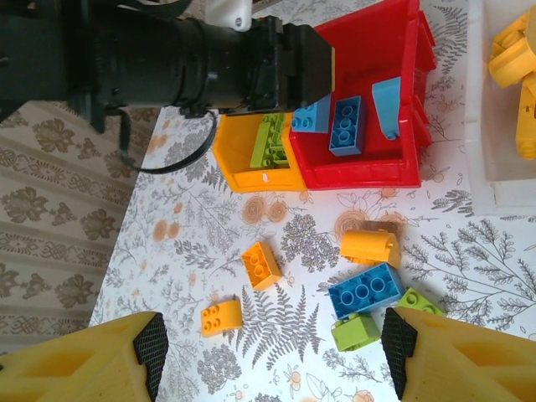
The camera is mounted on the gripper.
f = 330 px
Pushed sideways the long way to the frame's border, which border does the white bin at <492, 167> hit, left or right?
left
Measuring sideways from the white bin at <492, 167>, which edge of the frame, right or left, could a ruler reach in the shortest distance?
right
